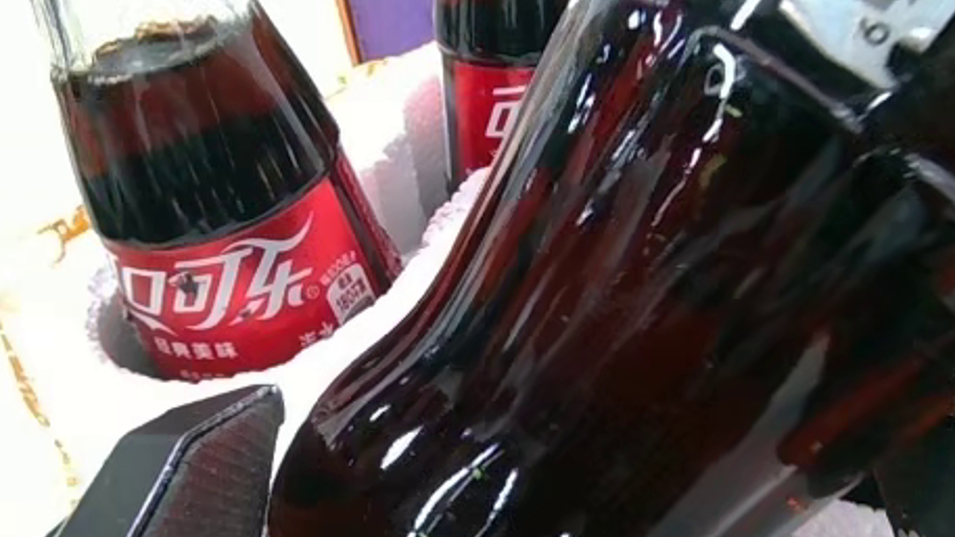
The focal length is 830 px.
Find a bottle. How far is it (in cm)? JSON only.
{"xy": [230, 216], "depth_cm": 14.0}
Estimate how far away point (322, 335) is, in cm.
15.2
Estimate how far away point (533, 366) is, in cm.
8.1
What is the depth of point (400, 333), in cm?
10.1
